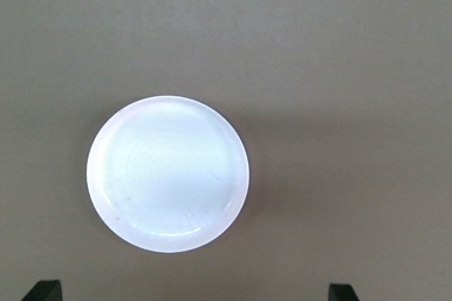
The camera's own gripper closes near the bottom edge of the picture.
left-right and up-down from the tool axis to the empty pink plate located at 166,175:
5.8 cm to the left / 3.6 cm down.
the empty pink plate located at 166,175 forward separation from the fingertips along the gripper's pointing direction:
36.5 cm.
